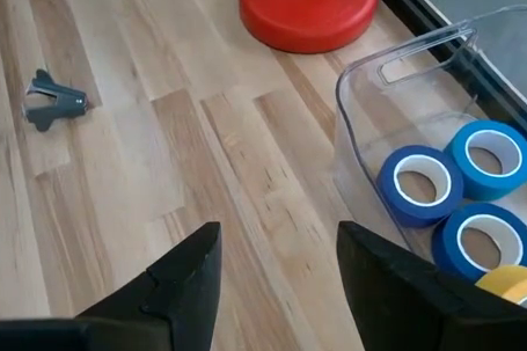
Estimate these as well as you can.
Along the gripper's pointing direction, how far is the fingertip plane from the yellow roll?
about 9.1 cm
Which way and how far, horizontally and vertically, to line the fingers up with the yellow roll?
right 15.2 cm and down 8.6 cm
